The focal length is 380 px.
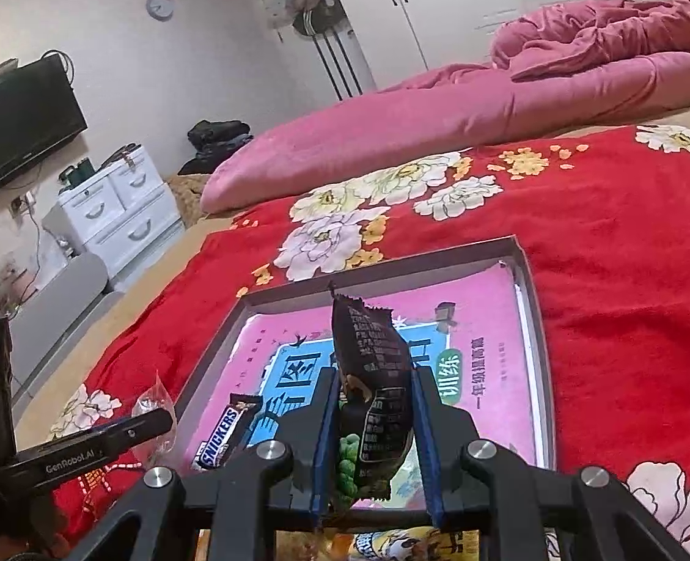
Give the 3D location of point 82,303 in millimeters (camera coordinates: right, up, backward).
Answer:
(-1016, -86, -1185)

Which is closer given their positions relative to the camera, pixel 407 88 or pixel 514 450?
pixel 514 450

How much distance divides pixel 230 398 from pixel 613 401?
29.8 cm

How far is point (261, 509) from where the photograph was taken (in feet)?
0.196

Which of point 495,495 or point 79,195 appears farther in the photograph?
point 79,195

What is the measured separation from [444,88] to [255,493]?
0.775 m

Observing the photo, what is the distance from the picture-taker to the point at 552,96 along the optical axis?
0.520 meters

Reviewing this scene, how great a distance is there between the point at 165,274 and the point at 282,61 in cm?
313.4

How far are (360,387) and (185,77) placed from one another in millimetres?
2765

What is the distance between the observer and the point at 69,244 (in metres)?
1.268

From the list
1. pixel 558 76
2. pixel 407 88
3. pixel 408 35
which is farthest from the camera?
pixel 408 35

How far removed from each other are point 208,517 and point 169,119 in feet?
8.340

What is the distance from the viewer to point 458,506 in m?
0.062

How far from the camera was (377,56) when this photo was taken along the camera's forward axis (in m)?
2.326

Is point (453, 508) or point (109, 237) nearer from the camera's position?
point (453, 508)

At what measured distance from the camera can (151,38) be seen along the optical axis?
1.885m

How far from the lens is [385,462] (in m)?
0.100

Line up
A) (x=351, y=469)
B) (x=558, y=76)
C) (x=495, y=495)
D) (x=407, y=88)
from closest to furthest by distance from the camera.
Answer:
(x=495, y=495) < (x=351, y=469) < (x=558, y=76) < (x=407, y=88)

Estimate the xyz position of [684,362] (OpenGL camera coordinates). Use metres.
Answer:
(0.210, -0.052, -0.159)

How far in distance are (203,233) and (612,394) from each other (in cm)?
89.5

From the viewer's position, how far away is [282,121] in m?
3.093

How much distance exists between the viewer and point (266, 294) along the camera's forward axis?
413mm

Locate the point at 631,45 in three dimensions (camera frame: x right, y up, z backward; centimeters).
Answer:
(56.6, 48.5, -47.9)
